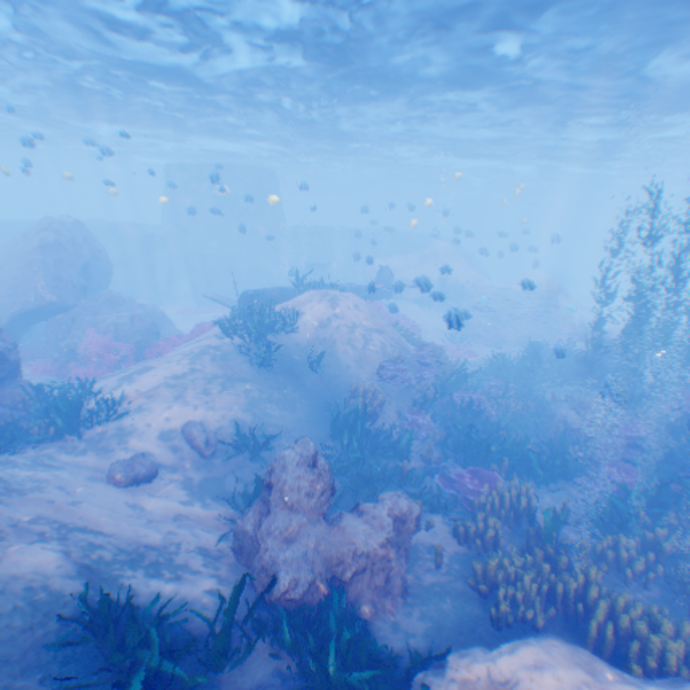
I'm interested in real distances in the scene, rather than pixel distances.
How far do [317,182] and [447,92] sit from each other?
45347 millimetres

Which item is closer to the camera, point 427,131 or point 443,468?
point 443,468

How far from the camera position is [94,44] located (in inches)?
780

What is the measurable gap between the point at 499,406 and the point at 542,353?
797 cm

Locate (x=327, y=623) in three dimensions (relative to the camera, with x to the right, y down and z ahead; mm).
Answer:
(-278, 3960, 7313)

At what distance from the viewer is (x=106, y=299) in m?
23.1

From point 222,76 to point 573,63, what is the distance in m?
14.8

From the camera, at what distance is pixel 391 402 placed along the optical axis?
16514mm

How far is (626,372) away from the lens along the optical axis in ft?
59.3

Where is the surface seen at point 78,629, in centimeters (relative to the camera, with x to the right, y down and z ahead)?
(-326, 346, 602)

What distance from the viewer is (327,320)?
700 inches

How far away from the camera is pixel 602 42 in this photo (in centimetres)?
1827

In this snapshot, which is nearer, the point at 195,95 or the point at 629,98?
the point at 629,98

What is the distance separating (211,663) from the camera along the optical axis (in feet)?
20.3

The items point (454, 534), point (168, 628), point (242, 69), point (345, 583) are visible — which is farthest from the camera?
point (242, 69)

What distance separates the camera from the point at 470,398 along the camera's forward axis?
1627 cm

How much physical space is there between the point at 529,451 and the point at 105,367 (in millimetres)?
14373

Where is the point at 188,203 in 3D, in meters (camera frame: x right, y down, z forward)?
(-13.04, -11.71, 41.77)

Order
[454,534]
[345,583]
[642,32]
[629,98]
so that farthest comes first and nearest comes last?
[629,98] > [642,32] > [454,534] > [345,583]

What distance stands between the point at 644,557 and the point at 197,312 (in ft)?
100

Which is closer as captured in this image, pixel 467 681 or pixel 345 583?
pixel 467 681

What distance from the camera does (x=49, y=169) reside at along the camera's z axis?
6845 centimetres

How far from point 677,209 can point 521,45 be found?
7815cm
